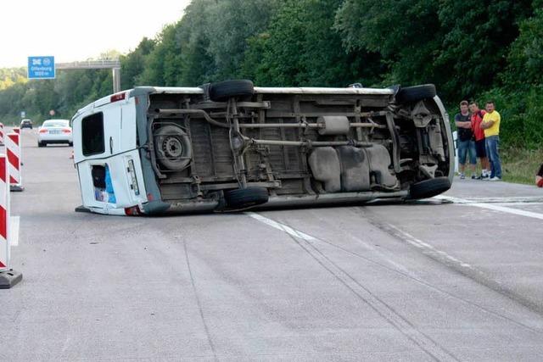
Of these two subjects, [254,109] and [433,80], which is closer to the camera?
[254,109]

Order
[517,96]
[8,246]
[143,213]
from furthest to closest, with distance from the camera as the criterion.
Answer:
[517,96] > [143,213] > [8,246]

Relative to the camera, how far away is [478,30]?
37875 mm

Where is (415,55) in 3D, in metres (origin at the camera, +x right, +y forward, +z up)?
(6.02, 42.66, 5.26)

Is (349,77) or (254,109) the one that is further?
(349,77)

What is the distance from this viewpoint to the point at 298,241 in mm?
11195

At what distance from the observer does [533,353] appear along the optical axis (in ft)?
20.0

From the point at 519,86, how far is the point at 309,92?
2127cm

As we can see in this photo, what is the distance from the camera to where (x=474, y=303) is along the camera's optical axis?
7.65 m

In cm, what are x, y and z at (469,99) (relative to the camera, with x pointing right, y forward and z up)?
(777, 3994, 319)

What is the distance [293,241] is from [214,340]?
15.5 feet

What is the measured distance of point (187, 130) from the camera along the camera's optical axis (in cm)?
1412

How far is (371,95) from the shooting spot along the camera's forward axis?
50.3 feet

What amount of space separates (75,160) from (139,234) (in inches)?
165

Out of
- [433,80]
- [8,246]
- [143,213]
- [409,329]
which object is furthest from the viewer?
[433,80]

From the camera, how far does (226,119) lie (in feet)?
47.1

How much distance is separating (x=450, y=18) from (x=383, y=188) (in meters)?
25.0

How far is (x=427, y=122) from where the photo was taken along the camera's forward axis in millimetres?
15398

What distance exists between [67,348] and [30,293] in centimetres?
208

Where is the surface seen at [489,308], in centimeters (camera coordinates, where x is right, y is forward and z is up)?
(160, 749, -94)

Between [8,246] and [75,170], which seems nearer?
[8,246]

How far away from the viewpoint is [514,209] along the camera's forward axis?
14055mm

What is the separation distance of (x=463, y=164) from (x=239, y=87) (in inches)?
383
